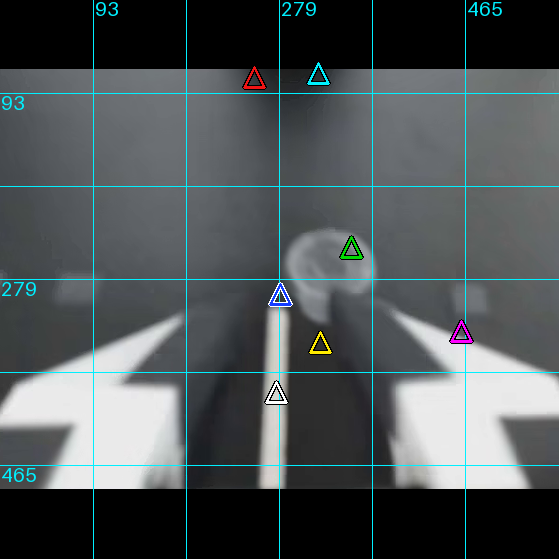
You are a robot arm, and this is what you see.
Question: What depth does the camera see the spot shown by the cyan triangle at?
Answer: 44.6 cm

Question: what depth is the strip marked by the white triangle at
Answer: 29.5 cm

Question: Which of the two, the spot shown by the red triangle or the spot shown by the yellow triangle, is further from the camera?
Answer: the spot shown by the red triangle

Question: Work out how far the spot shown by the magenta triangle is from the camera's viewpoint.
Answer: 31.6 cm

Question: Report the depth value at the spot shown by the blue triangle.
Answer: 32.9 cm

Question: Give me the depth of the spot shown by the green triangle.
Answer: 31.0 cm

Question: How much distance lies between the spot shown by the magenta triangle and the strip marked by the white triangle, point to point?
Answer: 10.3 cm

